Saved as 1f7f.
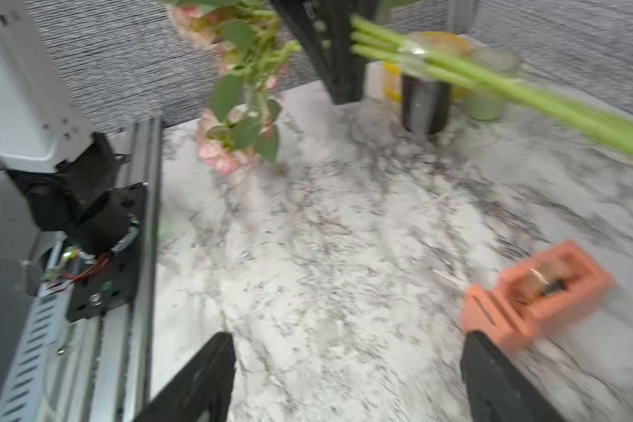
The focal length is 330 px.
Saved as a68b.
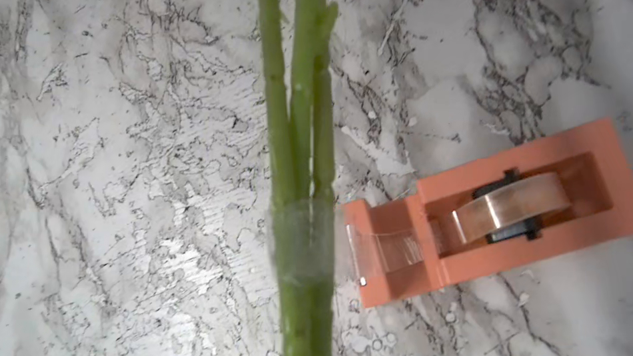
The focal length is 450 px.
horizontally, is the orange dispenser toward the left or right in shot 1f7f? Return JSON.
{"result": "right"}
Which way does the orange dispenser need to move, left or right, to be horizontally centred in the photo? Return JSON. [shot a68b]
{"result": "left"}
